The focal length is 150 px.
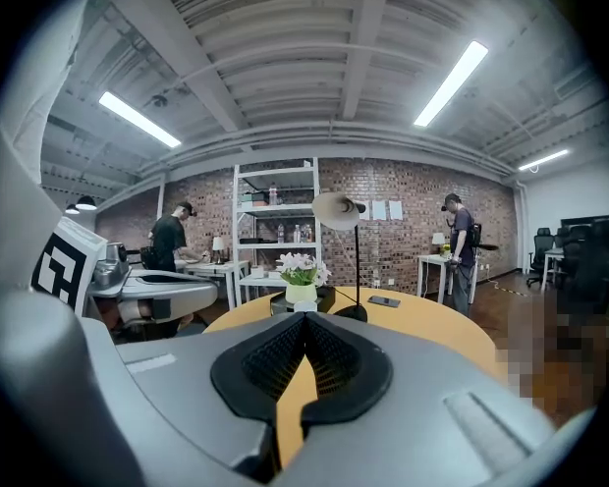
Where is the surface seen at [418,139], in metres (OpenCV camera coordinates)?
(1.754, -1.584, 1.649)

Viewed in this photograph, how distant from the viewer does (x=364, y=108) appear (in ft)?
5.30

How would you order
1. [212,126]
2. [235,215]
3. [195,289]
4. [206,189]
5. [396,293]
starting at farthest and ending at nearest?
[206,189] → [212,126] → [235,215] → [396,293] → [195,289]

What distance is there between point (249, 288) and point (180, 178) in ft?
8.49

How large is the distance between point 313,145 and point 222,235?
207.6 centimetres

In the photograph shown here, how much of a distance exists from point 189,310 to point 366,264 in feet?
7.39

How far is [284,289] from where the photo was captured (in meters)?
2.22

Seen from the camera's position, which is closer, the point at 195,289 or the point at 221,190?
the point at 195,289

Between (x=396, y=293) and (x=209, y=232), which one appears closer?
(x=396, y=293)

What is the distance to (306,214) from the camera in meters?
2.09

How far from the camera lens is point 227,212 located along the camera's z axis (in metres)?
2.24

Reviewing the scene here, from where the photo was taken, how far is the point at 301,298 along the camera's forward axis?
1.783 feet

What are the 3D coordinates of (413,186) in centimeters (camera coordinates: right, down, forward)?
(177.4, -93.5, 201.6)

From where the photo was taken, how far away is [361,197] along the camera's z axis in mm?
2084

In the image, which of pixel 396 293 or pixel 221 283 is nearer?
pixel 396 293

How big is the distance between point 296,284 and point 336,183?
1.95 meters

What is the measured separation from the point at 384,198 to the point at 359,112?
138.3cm

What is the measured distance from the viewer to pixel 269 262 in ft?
7.25

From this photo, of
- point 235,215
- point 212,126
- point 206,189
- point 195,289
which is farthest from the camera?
point 206,189

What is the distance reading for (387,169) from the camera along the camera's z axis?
2.04 metres

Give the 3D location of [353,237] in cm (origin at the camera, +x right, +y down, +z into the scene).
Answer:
(70.9, -9.2, 210.4)

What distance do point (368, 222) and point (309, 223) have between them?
876 mm

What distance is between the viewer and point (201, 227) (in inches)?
90.00
